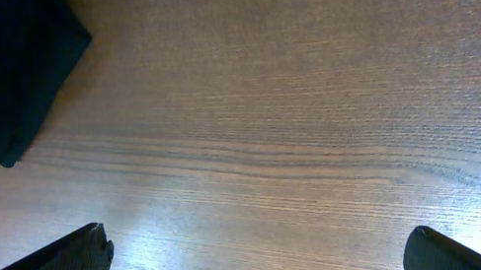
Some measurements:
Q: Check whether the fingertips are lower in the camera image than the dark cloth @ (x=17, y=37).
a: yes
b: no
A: a
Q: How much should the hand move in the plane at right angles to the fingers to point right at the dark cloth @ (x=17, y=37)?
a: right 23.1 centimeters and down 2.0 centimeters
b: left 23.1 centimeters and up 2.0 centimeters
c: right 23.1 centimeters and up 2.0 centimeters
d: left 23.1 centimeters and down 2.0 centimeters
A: b
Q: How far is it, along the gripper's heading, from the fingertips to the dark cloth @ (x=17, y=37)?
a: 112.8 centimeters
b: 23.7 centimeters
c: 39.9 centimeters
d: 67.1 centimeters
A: b
